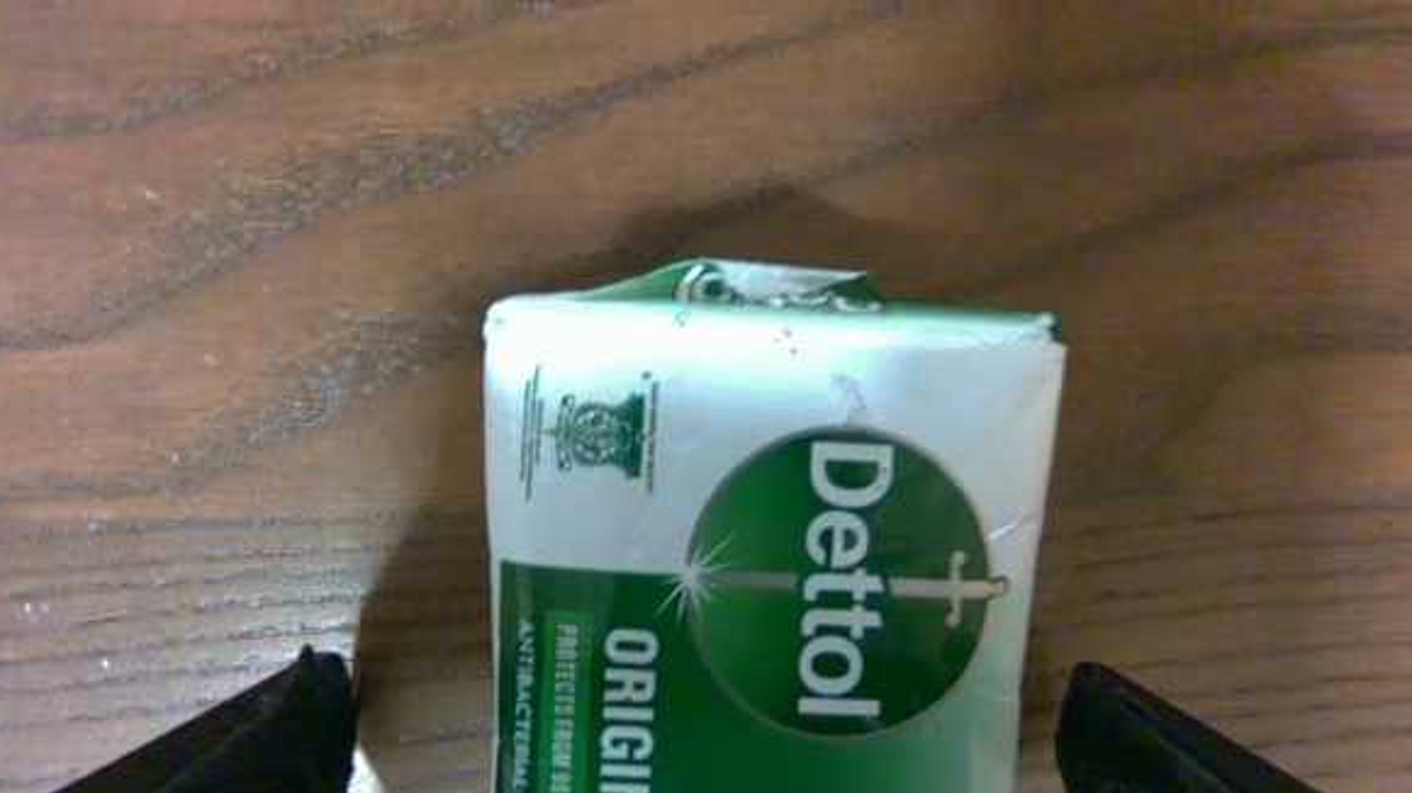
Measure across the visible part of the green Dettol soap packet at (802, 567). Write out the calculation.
Real size ≈ 5.0 cm
Edges: (490, 567), (1035, 567)
Apparent size = 1035 - 490 = 545 px
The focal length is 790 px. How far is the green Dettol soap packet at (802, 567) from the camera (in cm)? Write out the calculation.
Depth = focal length · real size / apparent size = 790 · 5.0 / 545 = 7.2 cm
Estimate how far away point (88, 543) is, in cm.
9.9
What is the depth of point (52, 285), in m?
0.098
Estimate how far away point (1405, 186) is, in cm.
9.8
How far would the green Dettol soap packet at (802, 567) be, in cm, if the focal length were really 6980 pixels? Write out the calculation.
Depth = focal length · real size / apparent size = 6980 · 5.0 / 545 = 64.0 cm
